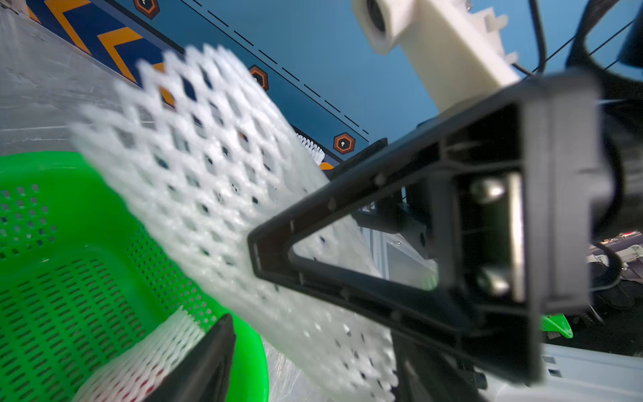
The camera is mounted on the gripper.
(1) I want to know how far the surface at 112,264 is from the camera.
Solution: I'd say 23.7 centimeters.
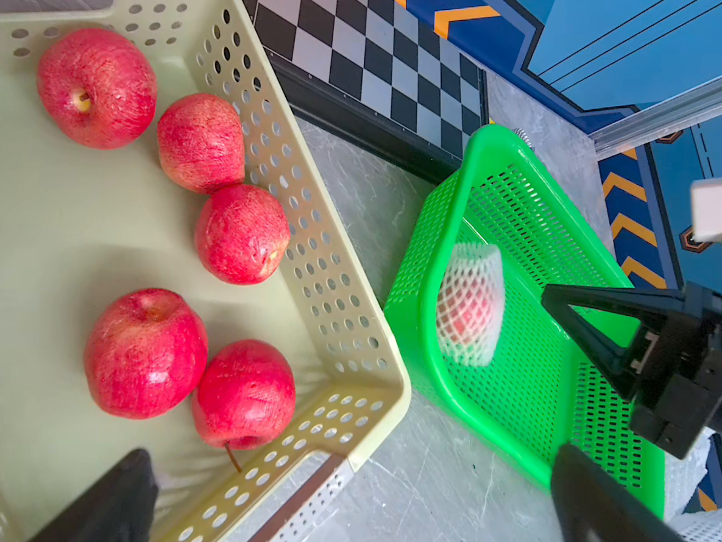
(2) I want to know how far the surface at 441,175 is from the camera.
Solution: I'd say 44.3 centimeters.
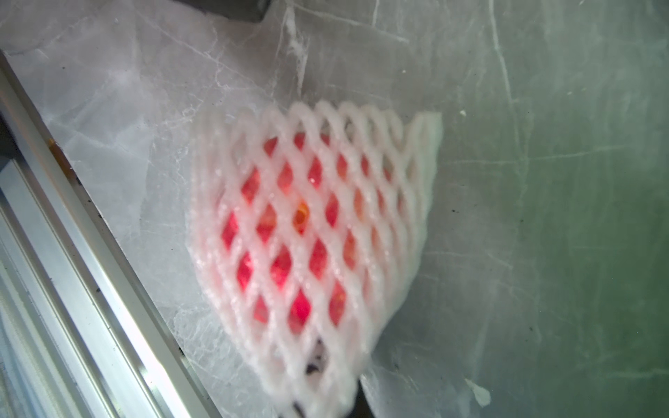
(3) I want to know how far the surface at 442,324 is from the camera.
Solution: I'd say 11.6 centimeters.
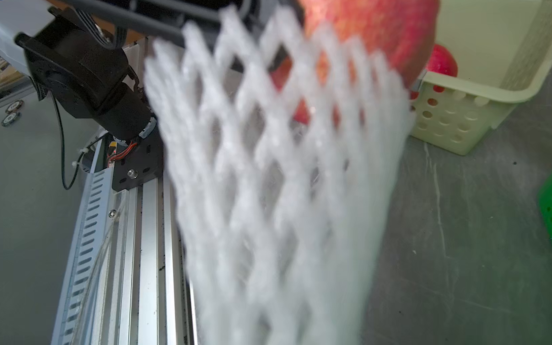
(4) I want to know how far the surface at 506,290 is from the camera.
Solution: I'd say 16.7 centimeters.
